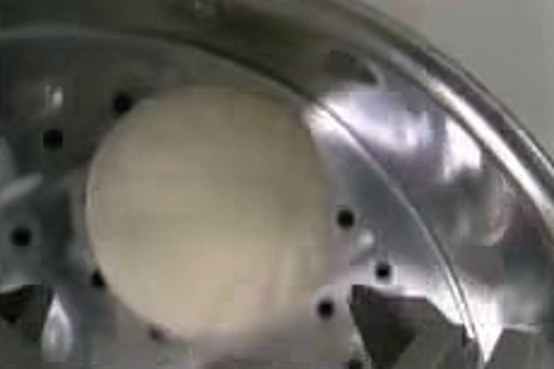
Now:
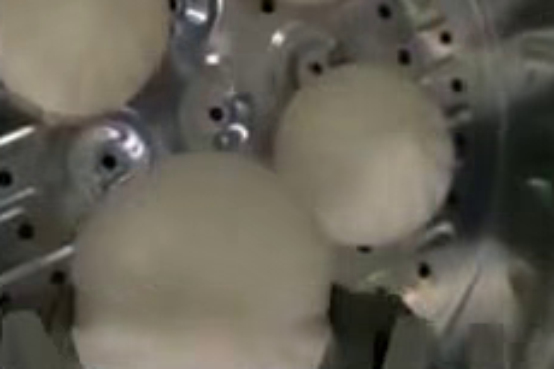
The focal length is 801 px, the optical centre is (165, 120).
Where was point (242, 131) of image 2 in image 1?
out of view
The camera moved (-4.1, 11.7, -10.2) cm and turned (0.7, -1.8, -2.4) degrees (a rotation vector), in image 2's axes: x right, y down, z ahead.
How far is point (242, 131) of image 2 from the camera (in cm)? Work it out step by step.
Match in image 1: out of view, so can't triangulate
Estimated depth ≈ 34.1 cm
